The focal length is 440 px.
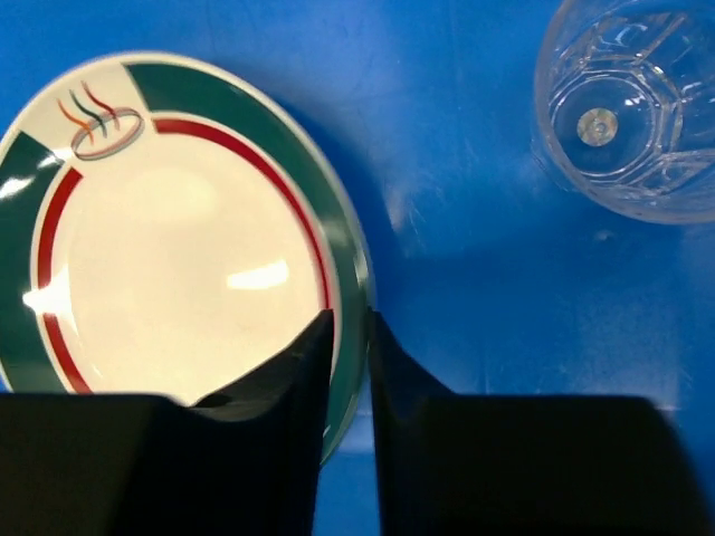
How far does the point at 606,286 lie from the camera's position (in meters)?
0.167

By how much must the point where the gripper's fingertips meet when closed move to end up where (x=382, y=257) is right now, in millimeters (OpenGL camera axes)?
(12, 22, -35)

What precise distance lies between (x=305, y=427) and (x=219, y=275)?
4.25 inches

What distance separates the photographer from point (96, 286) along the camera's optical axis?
0.630 ft

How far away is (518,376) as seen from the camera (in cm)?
17.9

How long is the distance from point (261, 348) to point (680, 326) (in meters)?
0.162

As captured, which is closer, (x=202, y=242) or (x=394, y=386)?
(x=394, y=386)

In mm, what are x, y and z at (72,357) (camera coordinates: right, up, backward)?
(-133, -42, -196)

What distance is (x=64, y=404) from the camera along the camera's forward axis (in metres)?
0.034

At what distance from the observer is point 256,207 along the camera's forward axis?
16.9 cm

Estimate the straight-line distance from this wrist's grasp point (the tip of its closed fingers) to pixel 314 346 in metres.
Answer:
0.041

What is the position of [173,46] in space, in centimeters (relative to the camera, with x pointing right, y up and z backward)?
(-8.5, 9.6, -19.1)

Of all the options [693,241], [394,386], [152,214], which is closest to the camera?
[394,386]

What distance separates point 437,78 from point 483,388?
0.126m

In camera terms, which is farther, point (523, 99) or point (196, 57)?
point (196, 57)

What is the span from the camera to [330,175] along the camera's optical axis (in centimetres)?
15.7

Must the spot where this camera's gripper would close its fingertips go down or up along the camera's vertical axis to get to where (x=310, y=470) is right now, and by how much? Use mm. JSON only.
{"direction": "down", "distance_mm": 25}

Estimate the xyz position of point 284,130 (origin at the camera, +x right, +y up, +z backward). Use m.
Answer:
(-0.029, 0.048, -0.155)

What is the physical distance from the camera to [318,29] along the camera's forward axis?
176 millimetres

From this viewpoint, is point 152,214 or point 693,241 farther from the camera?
point 152,214

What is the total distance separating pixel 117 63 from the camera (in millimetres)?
158

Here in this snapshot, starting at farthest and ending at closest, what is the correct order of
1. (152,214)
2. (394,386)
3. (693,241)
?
(152,214) > (693,241) > (394,386)

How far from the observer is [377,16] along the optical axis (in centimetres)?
17.1

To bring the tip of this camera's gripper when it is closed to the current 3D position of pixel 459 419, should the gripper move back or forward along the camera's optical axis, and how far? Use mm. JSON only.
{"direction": "back", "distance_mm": 116}

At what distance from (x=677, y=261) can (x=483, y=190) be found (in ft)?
0.248

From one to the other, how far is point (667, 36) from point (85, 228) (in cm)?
23.7

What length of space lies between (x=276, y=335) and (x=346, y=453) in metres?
0.068
